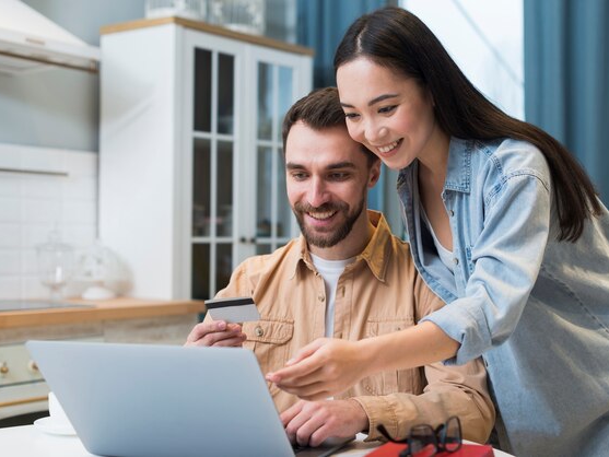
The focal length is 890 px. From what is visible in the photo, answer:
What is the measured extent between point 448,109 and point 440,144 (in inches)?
3.1

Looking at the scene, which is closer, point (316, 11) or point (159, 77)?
point (159, 77)

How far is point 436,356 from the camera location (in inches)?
49.7

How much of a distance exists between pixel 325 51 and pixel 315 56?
61 mm

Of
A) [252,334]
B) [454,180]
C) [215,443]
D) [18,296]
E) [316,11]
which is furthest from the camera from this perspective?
[316,11]

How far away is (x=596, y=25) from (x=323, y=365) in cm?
263

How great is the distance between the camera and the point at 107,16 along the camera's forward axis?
3.90 meters

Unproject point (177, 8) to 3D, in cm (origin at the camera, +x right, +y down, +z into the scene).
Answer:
(-52, -91, 368)

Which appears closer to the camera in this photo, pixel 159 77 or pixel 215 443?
pixel 215 443

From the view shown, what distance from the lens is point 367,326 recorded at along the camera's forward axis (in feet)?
5.89

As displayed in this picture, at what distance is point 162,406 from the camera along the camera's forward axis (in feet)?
3.93

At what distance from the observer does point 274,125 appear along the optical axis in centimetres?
395

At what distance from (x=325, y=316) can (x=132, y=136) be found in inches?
78.5

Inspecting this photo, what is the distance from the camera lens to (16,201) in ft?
11.4

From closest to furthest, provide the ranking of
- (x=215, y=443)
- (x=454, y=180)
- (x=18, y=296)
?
(x=215, y=443)
(x=454, y=180)
(x=18, y=296)

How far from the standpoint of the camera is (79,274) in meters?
3.54

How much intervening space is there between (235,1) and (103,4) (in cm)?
58

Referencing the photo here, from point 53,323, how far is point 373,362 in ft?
6.36

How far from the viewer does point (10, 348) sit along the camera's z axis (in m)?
2.82

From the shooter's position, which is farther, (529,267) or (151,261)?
(151,261)

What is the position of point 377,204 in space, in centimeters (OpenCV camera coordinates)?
(34, -11, 416)

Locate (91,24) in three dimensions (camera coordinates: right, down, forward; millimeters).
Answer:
(-915, -875, 3830)

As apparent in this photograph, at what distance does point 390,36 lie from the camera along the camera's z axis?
4.74ft
